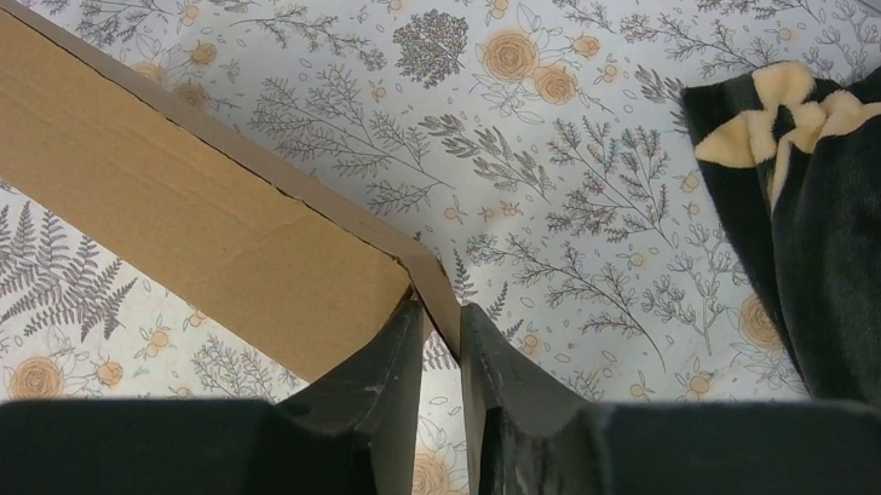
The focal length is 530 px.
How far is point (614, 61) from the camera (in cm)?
38.7
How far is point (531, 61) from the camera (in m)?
0.391
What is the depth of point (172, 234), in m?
0.199
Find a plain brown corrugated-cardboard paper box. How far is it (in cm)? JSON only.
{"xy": [289, 264], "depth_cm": 19.4}
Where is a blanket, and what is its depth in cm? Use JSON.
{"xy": [824, 153], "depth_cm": 31.7}
